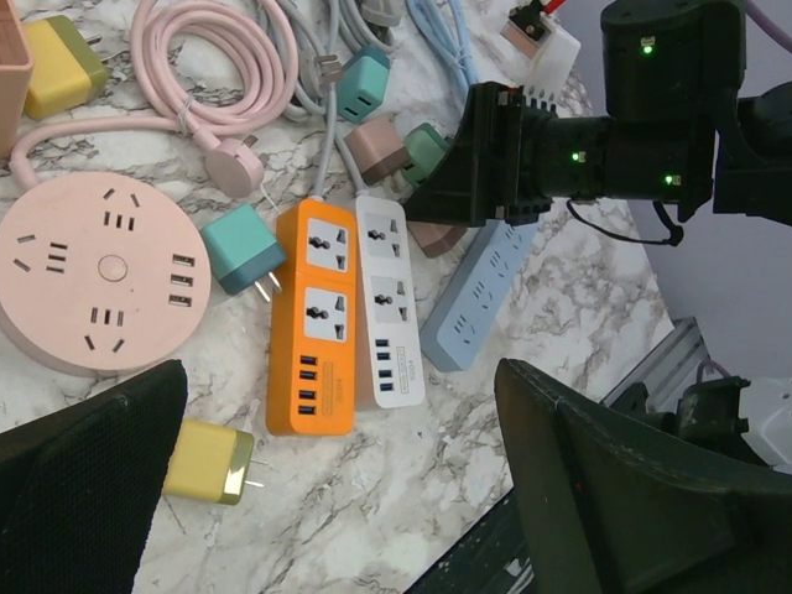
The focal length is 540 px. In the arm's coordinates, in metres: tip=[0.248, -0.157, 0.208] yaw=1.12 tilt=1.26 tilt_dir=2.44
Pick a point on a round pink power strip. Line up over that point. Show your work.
Round pink power strip: at (100, 275)
Where the gripper would land: (135, 420)
Offset right in the image ≈ -0.034 m
Offset up in the image ≈ 0.070 m
Image right, in the arm's axes = (cos(yaw), sin(yaw)) = (cos(1.12), sin(1.12)) = (0.436, 0.900)
Image up, in the arm's axes = (-sin(yaw), cos(yaw)) = (-0.900, 0.436)
Move = offset right * image right + offset up * image up = -0.034 * (0.436, 0.900) + 0.070 * (-0.900, 0.436) = (-0.078, 0.000) m
New position = tip + move = (0.248, -0.157) + (-0.078, 0.000) = (0.170, -0.157) m
Length of the move = sqrt((-0.078)^2 + 0.000^2) = 0.078 m
Already lined up (within 0.02 m)? 0.078 >= 0.02, so no
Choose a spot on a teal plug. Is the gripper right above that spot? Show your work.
Teal plug: at (366, 71)
Where the gripper would land: (135, 420)
Offset right in the image ≈ 0.130 m
Offset up in the image ≈ 0.272 m
Image right, in the arm's axes = (cos(yaw), sin(yaw)) = (cos(1.12), sin(1.12)) = (0.436, 0.900)
Image up, in the arm's axes = (-sin(yaw), cos(yaw)) = (-0.900, 0.436)
Move = offset right * image right + offset up * image up = 0.130 * (0.436, 0.900) + 0.272 * (-0.900, 0.436) = (-0.188, 0.236) m
New position = tip + move = (0.248, -0.157) + (-0.188, 0.236) = (0.060, 0.079) m
Length of the move = sqrt((-0.188)^2 + 0.236^2) = 0.302 m
Lined up (within 0.02 m)? 0.302 >= 0.02, so no
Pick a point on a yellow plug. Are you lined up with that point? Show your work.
Yellow plug: at (209, 460)
Where the gripper would land: (135, 420)
Offset right in the image ≈ 0.034 m
Offset up in the image ≈ -0.022 m
Image right, in the arm's axes = (cos(yaw), sin(yaw)) = (cos(1.12), sin(1.12)) = (0.436, 0.900)
Image up, in the arm's axes = (-sin(yaw), cos(yaw)) = (-0.900, 0.436)
Move = offset right * image right + offset up * image up = 0.034 * (0.436, 0.900) + (-0.022) * (-0.900, 0.436) = (0.035, 0.021) m
New position = tip + move = (0.248, -0.157) + (0.035, 0.021) = (0.283, -0.136) m
Length of the move = sqrt(0.035^2 + 0.021^2) = 0.041 m
Lined up (within 0.02 m)? 0.041 >= 0.02, so no
